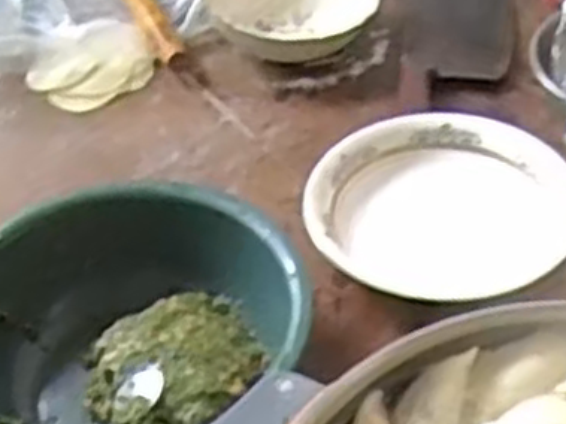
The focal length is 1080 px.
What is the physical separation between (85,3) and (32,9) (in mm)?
69

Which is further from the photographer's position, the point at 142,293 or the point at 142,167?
the point at 142,167

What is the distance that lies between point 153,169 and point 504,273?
29.7 cm

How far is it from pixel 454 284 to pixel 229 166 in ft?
0.72

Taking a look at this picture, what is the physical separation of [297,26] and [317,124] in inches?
5.38

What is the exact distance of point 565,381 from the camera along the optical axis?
0.48m

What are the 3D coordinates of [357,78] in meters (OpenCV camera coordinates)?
(0.066, -0.118, 0.962)

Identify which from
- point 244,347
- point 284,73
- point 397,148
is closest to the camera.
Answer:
point 244,347

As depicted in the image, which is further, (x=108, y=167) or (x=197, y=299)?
(x=108, y=167)

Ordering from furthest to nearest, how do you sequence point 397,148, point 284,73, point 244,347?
point 284,73 > point 397,148 > point 244,347

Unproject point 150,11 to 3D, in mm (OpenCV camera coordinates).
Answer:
(-123, -186, 1008)

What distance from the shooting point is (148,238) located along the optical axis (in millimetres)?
746

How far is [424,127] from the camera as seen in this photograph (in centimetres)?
85.2

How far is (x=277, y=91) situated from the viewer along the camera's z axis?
94.8 centimetres

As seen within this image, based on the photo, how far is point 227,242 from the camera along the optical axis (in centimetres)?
74.4

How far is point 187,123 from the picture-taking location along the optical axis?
0.93 metres

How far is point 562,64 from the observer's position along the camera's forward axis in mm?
859

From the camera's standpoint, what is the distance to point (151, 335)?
70.1 centimetres

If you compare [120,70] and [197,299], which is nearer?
[197,299]

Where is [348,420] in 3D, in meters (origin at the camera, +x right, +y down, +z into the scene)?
(0.029, 0.092, 0.474)

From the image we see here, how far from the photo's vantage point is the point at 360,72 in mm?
967

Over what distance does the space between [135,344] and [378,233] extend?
7.98 inches

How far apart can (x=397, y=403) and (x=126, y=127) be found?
0.51 m
